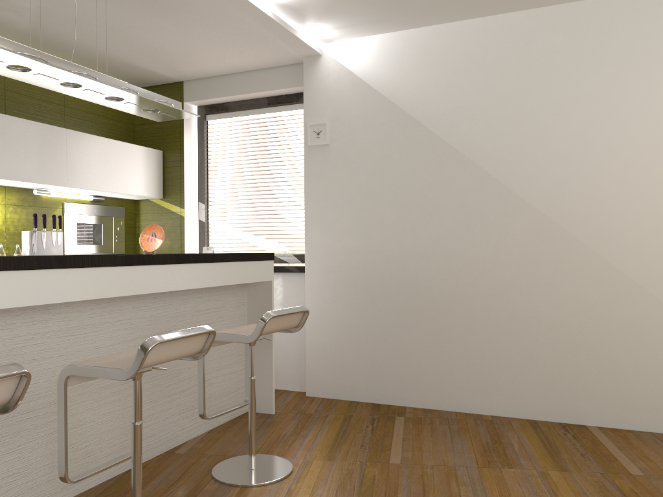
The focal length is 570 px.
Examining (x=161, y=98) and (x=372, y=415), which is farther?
(x=372, y=415)

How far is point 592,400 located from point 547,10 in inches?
101

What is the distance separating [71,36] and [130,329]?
2.29 m

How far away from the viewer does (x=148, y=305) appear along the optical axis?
3.18m

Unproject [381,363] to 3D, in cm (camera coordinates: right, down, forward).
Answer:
(37, 85, 427)

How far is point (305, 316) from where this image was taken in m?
3.06

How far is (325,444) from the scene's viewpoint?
3396mm

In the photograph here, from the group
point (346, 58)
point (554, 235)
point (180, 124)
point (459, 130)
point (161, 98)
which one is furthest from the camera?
point (180, 124)

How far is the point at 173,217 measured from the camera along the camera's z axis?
17.0 feet

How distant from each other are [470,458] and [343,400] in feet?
4.63

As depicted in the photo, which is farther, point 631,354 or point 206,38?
point 206,38

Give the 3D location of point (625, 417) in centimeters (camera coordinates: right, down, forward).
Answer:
(185, 107, 362)

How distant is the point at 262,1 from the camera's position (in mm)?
3695

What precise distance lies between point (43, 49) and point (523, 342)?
4.07 m

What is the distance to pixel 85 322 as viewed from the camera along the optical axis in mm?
2774

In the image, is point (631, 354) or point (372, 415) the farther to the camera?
point (372, 415)

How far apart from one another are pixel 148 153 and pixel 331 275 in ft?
6.56

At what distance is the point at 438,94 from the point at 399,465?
2.52m

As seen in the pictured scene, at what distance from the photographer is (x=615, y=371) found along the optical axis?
365cm

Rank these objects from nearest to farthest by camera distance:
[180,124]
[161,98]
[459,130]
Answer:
[161,98] → [459,130] → [180,124]

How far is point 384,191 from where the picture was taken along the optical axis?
4.26 meters

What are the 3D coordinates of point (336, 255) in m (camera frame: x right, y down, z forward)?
(0.04, 0.06, 4.42)

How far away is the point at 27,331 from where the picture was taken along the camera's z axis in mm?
2483
